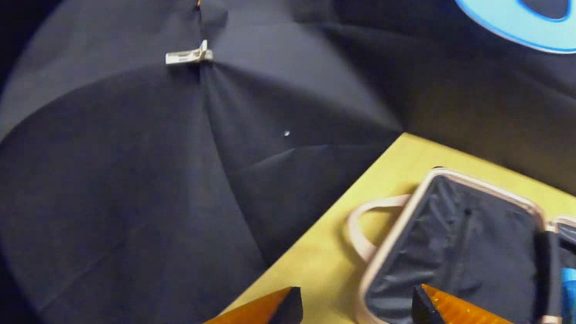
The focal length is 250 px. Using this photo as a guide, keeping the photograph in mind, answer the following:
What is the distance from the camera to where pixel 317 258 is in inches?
11.86

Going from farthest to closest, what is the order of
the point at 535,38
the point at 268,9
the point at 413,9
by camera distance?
the point at 268,9
the point at 413,9
the point at 535,38

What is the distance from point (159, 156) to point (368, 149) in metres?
0.481

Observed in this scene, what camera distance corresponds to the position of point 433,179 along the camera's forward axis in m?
0.350

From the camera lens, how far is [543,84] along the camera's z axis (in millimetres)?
243

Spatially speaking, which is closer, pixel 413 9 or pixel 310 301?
pixel 310 301

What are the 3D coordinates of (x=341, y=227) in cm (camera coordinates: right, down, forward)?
(7.6, 10.9, 34.2)

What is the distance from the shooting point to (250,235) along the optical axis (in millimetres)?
599

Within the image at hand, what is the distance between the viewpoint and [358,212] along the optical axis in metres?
0.330

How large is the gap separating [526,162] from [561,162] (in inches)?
3.71

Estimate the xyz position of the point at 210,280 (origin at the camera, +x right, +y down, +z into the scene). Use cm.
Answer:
(-20.8, 30.9, 51.9)

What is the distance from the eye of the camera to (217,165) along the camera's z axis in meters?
0.529

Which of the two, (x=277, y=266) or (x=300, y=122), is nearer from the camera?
(x=277, y=266)

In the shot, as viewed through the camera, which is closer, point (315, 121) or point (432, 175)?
point (432, 175)

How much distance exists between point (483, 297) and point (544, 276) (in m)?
0.105

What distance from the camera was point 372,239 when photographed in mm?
316

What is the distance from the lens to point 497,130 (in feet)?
1.247

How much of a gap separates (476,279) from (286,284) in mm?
235

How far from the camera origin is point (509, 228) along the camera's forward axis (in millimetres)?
241

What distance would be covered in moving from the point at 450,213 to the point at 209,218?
47.5 centimetres

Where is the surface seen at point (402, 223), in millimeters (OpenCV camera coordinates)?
(141, 89, 278)

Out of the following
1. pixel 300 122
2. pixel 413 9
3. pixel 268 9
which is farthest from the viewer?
pixel 300 122

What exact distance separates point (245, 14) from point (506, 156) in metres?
0.676
